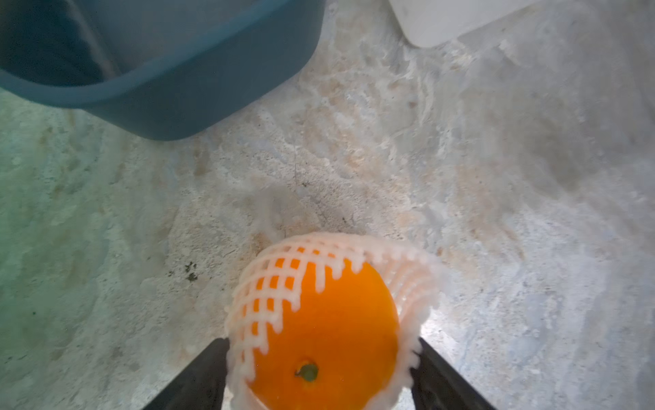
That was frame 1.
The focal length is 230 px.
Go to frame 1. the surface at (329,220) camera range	14.2cm
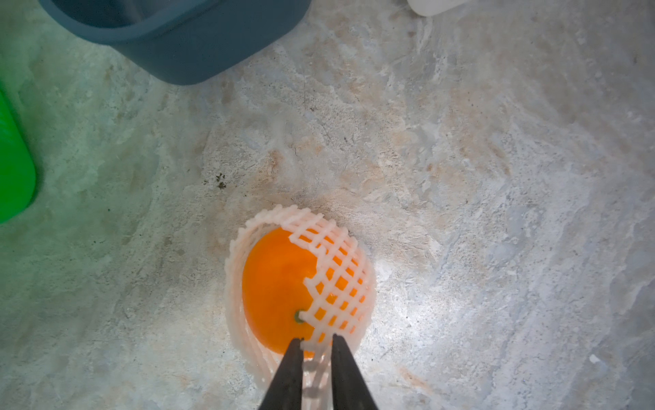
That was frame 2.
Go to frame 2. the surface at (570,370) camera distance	16.2cm
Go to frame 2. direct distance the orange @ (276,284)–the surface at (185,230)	10.1cm
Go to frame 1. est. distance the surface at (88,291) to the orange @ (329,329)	14.4cm
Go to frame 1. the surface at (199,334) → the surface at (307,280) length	9.0cm
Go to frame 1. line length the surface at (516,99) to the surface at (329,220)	14.6cm
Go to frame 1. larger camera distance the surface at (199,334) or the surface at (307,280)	the surface at (199,334)
